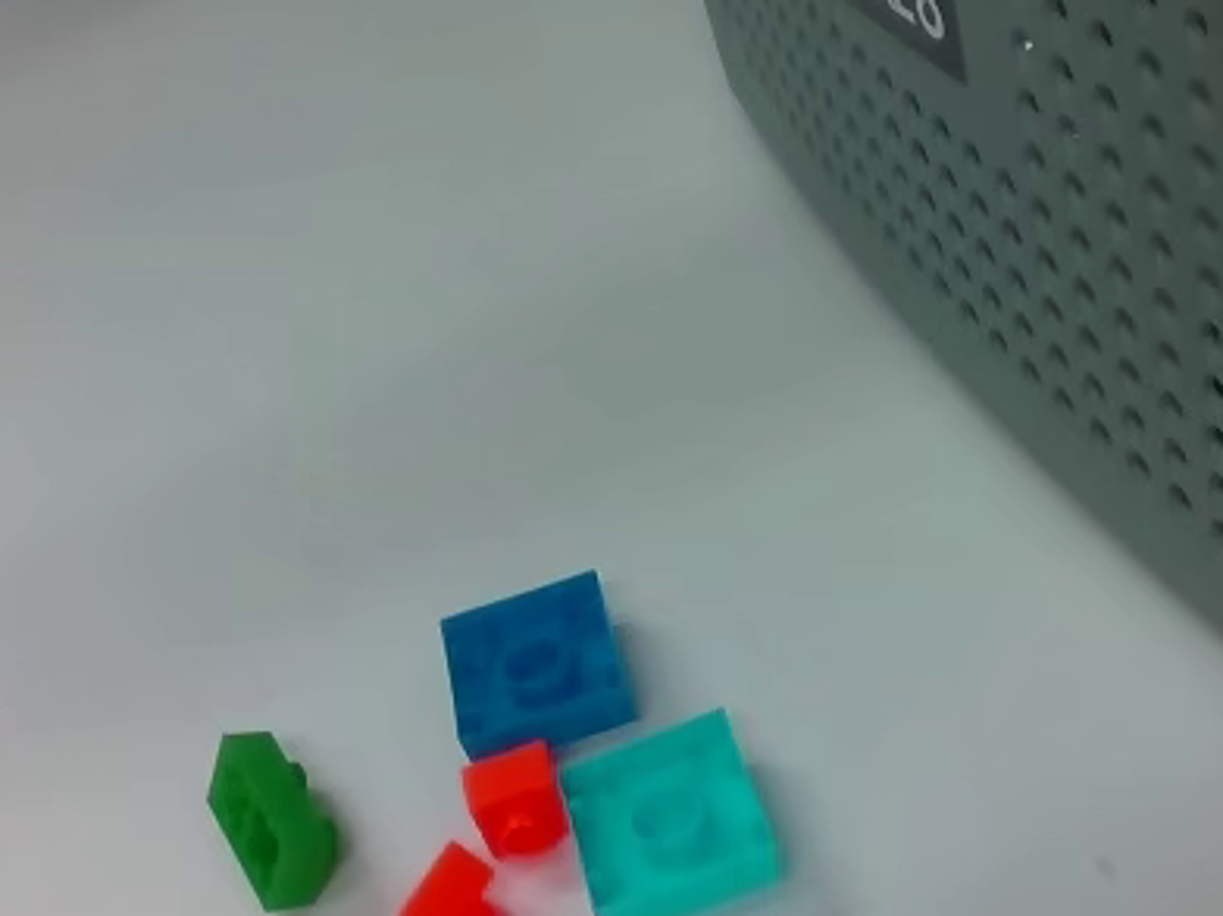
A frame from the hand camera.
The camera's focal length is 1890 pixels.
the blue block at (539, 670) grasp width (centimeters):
3.1
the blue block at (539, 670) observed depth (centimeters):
35.0
